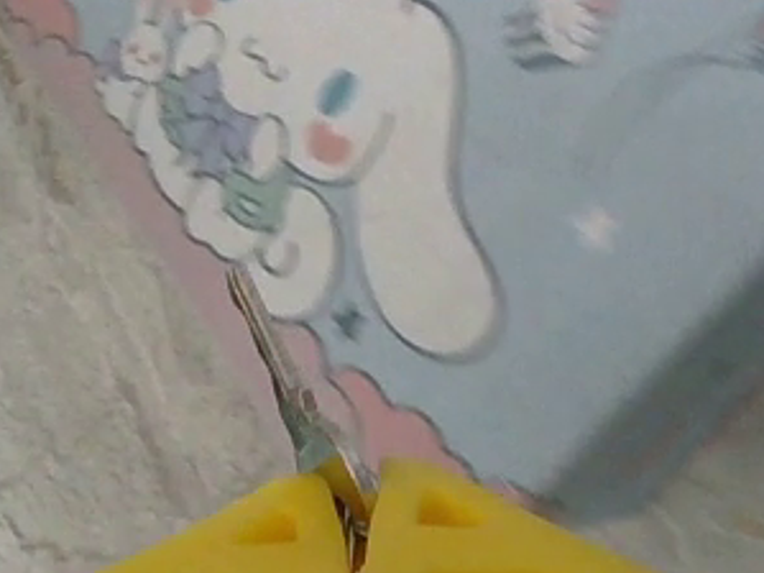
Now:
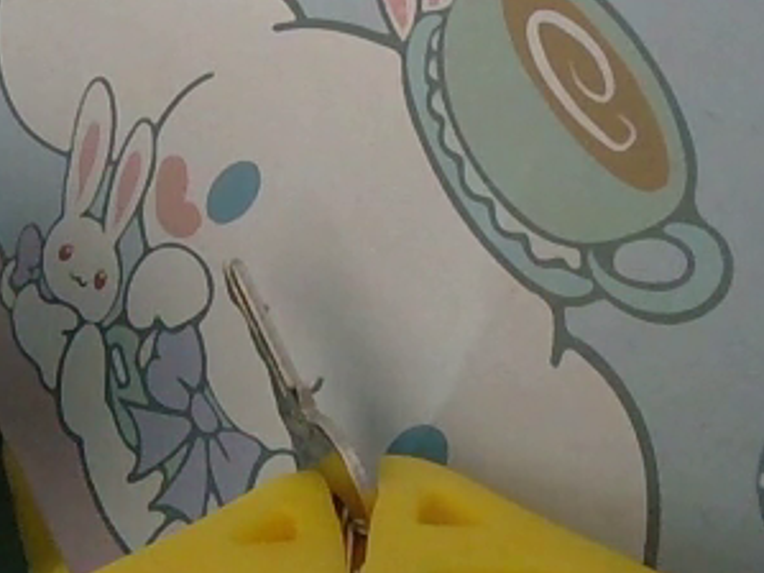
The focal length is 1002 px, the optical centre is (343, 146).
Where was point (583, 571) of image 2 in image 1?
on the gripper
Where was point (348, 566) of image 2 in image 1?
on the gripper
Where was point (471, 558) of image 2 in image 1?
on the gripper
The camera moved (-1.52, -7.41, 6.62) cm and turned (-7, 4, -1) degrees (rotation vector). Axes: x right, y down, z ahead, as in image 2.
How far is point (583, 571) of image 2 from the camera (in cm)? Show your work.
In image 1: it moves with the camera, so can't triangulate
Depth ≈ 7.1 cm
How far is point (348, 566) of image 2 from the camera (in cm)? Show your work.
In image 1: it moves with the camera, so can't triangulate
Depth ≈ 7.4 cm
